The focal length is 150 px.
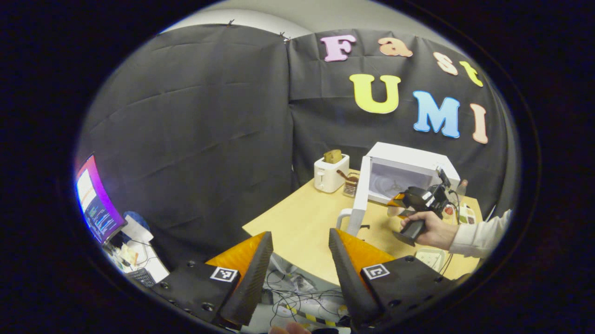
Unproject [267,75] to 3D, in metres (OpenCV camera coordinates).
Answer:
(-0.220, -0.810, 0.899)

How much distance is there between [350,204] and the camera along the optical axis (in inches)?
26.59

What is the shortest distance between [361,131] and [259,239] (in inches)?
42.06

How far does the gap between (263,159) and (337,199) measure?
1.979ft

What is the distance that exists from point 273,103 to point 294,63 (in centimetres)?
53.5

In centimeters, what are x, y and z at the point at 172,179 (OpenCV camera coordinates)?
(-64.5, 6.4, 56.4)

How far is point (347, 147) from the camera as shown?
3.523 feet

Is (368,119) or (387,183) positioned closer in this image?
(387,183)

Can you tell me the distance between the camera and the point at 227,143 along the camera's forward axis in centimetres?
80.6

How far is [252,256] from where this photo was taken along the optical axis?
0.295 ft

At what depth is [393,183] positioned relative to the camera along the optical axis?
2.151ft

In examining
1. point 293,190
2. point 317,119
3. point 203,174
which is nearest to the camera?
point 203,174

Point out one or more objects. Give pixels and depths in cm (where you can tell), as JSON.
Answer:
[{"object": "monitor", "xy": [95, 207]}, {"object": "small cup", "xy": [351, 185], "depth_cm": 72.2}, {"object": "white toaster", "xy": [331, 172], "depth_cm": 73.4}, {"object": "microwave", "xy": [409, 170], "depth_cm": 47.9}]

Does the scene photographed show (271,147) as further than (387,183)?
Yes

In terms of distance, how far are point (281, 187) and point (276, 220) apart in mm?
617

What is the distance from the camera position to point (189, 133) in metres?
0.605

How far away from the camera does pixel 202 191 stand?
720 millimetres

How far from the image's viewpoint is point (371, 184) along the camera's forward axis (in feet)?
2.358
